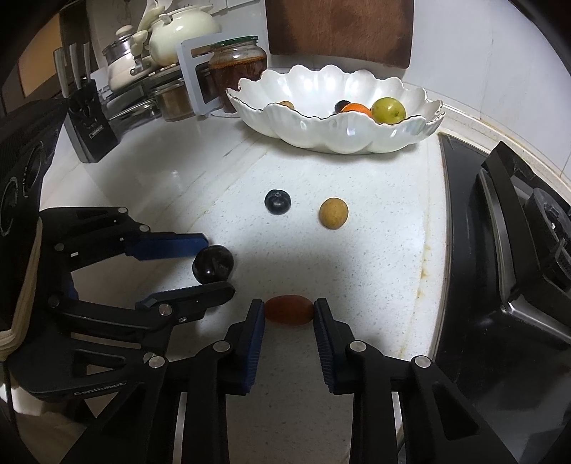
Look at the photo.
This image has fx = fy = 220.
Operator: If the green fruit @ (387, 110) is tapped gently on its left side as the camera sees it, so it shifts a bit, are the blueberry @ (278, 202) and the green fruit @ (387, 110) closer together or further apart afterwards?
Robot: Further apart.
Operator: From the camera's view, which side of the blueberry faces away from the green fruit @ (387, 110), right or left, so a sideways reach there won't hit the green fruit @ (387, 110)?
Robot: Left.
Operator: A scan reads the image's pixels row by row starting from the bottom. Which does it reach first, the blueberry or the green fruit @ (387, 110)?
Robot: The blueberry.
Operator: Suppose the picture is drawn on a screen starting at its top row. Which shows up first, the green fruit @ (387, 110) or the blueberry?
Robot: The green fruit.
